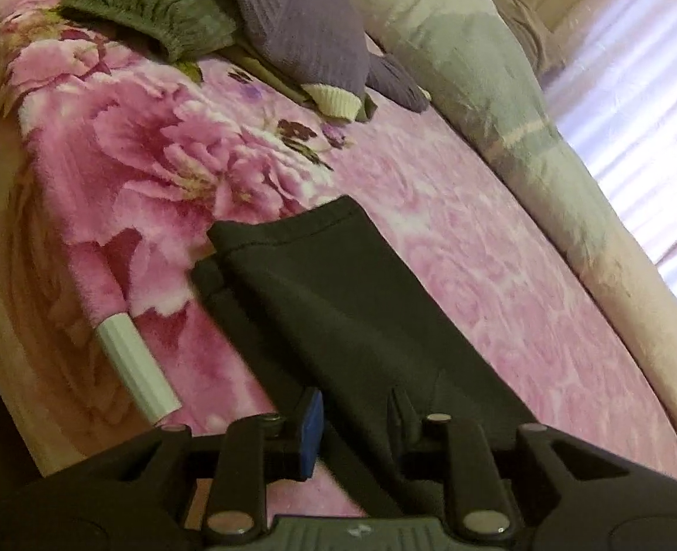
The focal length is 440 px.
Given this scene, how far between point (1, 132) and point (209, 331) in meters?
0.203

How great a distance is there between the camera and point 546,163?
29.40 inches

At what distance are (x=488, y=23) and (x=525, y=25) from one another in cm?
95.5

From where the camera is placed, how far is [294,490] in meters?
0.172

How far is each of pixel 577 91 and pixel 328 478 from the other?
2008mm

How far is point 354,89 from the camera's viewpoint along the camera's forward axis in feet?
1.479

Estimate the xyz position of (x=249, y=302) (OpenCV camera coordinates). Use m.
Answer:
(-0.043, 0.013, 0.207)

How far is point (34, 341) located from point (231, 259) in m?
0.149

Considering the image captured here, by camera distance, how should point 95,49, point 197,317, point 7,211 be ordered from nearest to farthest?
1. point 197,317
2. point 7,211
3. point 95,49

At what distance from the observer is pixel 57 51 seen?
0.236 metres

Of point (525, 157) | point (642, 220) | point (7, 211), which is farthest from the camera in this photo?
point (642, 220)

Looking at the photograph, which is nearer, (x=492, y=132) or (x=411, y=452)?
(x=411, y=452)

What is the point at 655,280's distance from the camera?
2.745ft

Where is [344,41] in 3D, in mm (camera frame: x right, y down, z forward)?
(3, -264, 444)

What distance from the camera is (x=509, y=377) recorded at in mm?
347

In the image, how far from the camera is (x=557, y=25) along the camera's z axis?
5.165 feet

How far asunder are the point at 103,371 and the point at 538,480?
0.190 m

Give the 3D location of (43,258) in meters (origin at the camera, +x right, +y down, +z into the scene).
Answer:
(-0.160, -0.011, 0.198)

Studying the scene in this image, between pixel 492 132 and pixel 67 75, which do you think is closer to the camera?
pixel 67 75

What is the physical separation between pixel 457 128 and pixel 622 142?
1.299m

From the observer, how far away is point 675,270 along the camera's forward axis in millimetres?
1539

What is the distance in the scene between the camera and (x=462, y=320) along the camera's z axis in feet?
1.160

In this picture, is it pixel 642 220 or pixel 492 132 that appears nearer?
pixel 492 132
